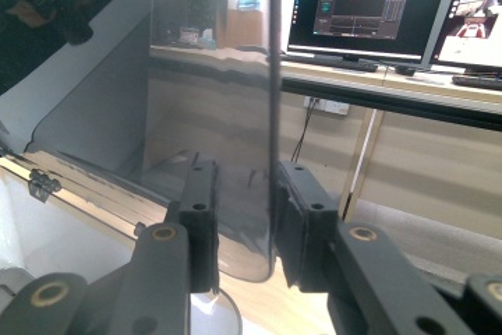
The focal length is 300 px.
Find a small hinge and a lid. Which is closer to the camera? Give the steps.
Small hinge: at (42, 183), depth ≈ 20.3 cm
Lid: at (99, 119), depth ≈ 14.6 cm
Comparison: 14.6 < 20.3
Closer: lid
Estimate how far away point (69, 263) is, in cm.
21.7
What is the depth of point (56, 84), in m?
0.16
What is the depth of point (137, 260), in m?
0.06
